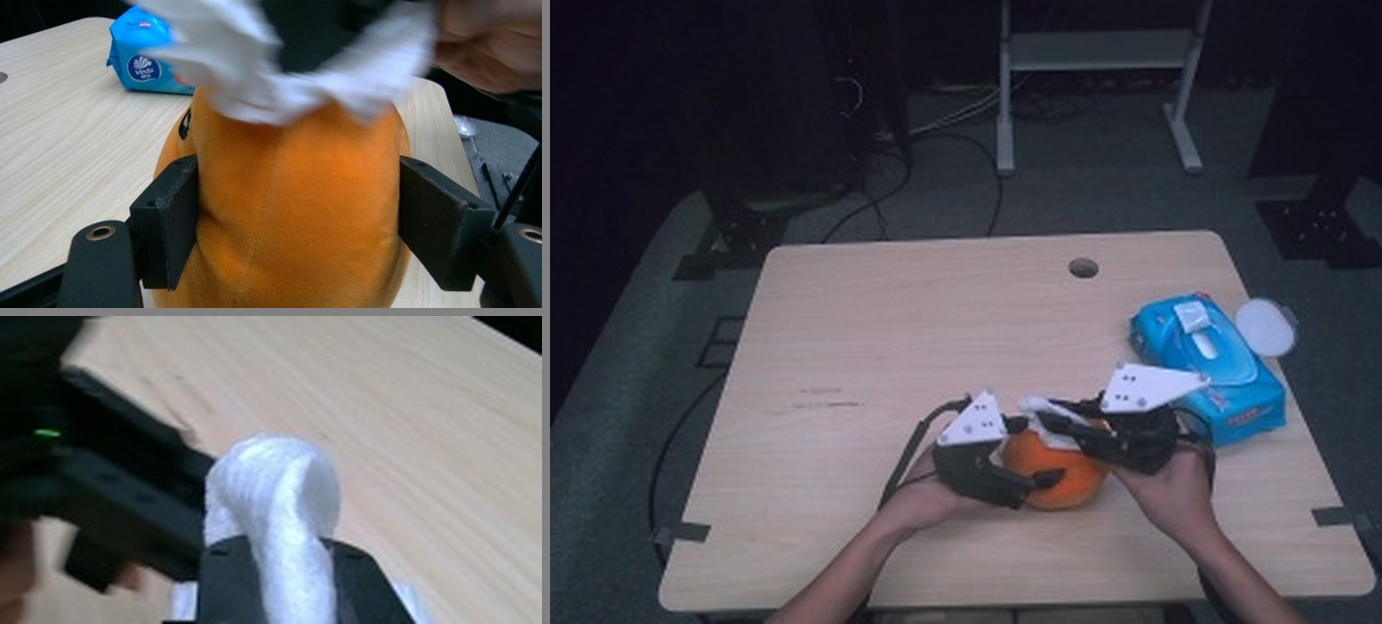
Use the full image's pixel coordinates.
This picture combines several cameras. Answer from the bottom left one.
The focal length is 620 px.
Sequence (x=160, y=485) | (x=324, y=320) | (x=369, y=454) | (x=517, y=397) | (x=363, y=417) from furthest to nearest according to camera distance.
(x=324, y=320)
(x=517, y=397)
(x=363, y=417)
(x=369, y=454)
(x=160, y=485)

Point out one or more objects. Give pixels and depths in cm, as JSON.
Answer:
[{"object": "white tissue", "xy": [286, 613], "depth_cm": 8.8}]

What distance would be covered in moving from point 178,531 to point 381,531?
0.214 meters

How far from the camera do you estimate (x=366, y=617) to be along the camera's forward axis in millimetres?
80

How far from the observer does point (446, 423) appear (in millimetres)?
458

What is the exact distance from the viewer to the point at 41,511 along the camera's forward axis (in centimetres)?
15.1

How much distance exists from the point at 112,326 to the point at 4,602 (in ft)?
1.280

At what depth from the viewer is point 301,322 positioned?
1.881ft

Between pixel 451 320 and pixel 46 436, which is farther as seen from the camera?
pixel 451 320

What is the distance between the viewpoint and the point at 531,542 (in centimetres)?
35.8

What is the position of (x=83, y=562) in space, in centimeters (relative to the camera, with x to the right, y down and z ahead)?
(-5.4, 2.7, 17.4)

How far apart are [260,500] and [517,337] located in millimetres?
1701

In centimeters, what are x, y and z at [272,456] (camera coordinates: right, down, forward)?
(0.0, -0.2, 12.7)

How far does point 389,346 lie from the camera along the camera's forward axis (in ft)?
1.826

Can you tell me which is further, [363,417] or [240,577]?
[363,417]

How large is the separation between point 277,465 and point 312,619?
0.133 feet

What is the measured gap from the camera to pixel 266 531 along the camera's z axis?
0.102 m

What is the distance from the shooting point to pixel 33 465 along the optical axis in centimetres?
14.9
